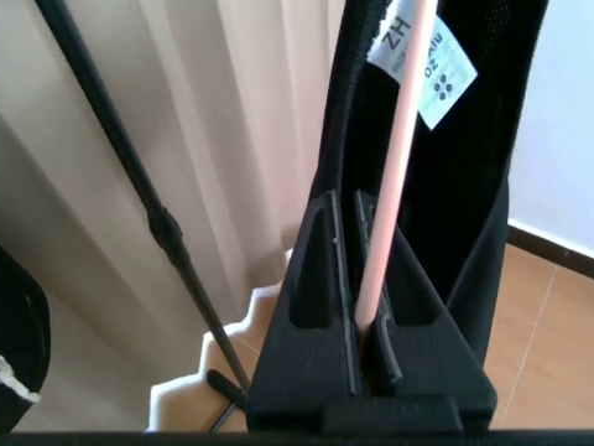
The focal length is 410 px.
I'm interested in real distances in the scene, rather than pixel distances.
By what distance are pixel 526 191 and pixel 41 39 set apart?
50.61 inches

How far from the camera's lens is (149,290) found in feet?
2.902

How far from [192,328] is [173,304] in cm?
14.6

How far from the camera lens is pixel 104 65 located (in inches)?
23.04

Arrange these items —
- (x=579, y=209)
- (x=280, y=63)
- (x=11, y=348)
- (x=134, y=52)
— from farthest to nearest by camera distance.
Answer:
1. (x=579, y=209)
2. (x=280, y=63)
3. (x=134, y=52)
4. (x=11, y=348)

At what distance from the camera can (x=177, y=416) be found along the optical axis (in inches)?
44.22

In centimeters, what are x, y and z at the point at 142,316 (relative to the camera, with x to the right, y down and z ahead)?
(-34.1, 20.6, 90.6)

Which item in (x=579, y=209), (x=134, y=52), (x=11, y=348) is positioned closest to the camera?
(x=11, y=348)

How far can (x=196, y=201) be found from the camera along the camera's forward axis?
0.875 metres

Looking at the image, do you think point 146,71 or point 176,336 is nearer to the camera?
point 146,71

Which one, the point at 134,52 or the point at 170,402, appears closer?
the point at 134,52

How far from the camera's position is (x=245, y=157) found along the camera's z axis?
0.940 m

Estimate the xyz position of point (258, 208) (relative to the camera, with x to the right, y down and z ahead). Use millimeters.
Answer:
(-104, -41, 1086)

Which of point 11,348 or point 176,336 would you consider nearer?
point 11,348

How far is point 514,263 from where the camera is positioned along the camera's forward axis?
136.6 centimetres

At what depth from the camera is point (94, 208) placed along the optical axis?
2.228ft

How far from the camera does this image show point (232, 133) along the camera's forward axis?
863 millimetres

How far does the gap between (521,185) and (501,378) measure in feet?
1.934

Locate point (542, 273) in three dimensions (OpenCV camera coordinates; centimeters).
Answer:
(83.5, 16.9, 132.6)

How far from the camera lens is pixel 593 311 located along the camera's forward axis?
1211 mm

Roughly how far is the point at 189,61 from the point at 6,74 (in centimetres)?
28.2

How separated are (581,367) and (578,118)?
69.9 centimetres

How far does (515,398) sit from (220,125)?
1.048 meters
